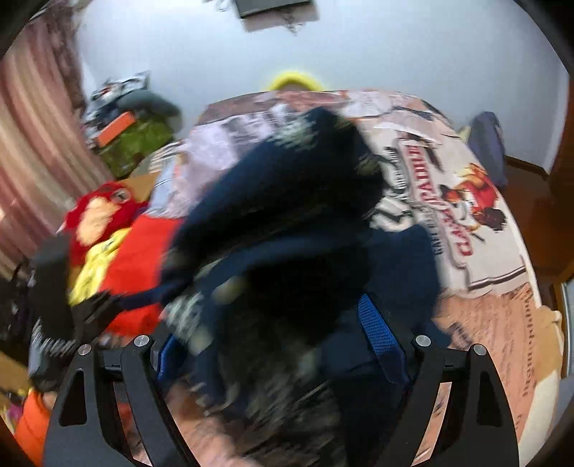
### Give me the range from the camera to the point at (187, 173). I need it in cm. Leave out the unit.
47.9

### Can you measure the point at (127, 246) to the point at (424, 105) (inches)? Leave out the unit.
31.9

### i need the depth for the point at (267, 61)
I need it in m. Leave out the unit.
0.982

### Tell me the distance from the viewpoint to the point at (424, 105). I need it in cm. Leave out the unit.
44.6

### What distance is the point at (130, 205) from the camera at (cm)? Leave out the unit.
53.6

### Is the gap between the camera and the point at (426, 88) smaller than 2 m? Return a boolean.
true

